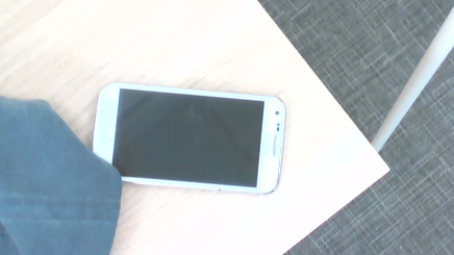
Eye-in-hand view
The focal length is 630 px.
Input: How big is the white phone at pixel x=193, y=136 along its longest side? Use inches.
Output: 5.1
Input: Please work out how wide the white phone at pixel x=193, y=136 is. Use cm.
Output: 6.7
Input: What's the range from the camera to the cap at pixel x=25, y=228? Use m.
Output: 0.414
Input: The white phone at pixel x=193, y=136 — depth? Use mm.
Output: 434
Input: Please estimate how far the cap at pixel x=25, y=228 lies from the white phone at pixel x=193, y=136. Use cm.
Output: 12.2
